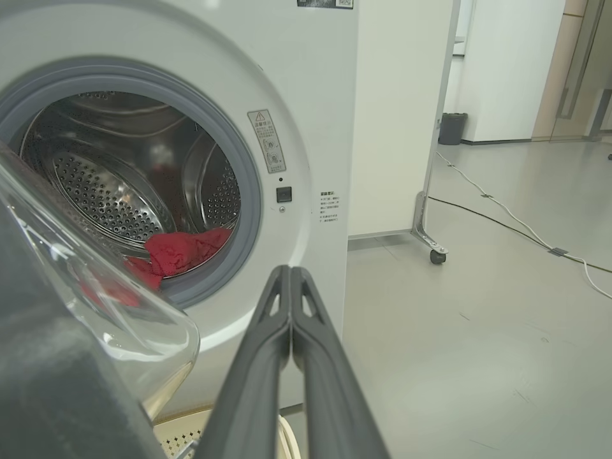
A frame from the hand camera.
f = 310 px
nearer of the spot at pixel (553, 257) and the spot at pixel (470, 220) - the spot at pixel (553, 257)
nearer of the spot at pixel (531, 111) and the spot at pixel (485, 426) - the spot at pixel (485, 426)
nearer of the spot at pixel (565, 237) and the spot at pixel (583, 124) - the spot at pixel (565, 237)
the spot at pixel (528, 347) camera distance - 0.76 m
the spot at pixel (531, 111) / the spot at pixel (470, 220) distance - 2.08 m
